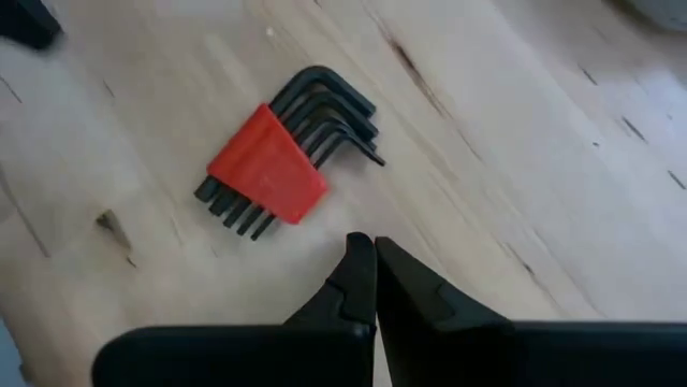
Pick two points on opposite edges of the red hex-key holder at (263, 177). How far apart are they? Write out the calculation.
Actual span ≈ 6.0 cm
Edges: (225, 217), (364, 98)
Span in the image = √((364 - 225)² + (217 - 98)²) = 183 px
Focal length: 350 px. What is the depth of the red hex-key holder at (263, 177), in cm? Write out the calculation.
Distance = focal length × actual span / span in the image = 350 × 6.0 / 183 = 11.5 cm
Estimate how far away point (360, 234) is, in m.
0.110
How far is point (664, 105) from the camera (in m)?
0.105
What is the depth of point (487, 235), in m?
0.109
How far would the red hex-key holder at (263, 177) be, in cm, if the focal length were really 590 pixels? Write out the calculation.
Distance = focal length × actual span / span in the image = 590 × 6.0 / 183 = 19.3 cm
